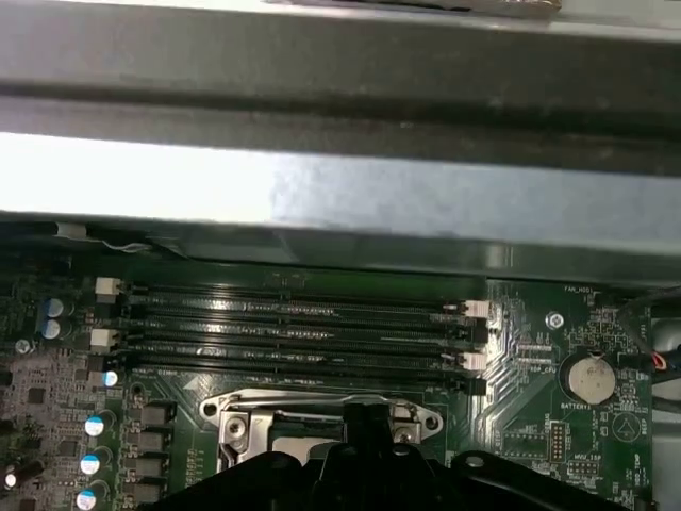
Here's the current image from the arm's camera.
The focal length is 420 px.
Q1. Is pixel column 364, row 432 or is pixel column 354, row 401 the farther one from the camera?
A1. pixel column 354, row 401

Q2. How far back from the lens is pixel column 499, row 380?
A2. 18.1 cm

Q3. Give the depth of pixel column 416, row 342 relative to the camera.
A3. 18.0 cm

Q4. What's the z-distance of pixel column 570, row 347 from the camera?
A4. 18.3 cm

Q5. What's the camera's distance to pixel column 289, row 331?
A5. 18.0 cm

